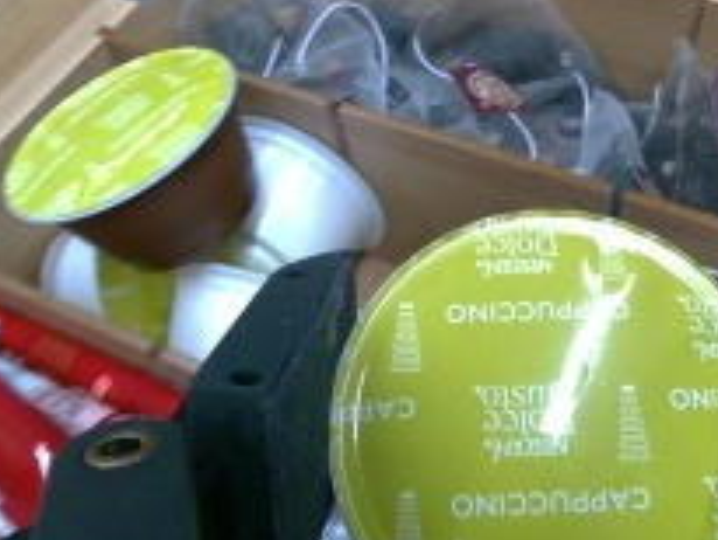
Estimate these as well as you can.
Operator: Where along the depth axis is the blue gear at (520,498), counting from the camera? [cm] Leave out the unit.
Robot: can't see any blue gear
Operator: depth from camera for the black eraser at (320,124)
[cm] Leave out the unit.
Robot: can't see any black eraser
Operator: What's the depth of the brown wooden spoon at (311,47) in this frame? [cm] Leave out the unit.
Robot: not in this picture
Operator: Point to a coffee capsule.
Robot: (558,440)
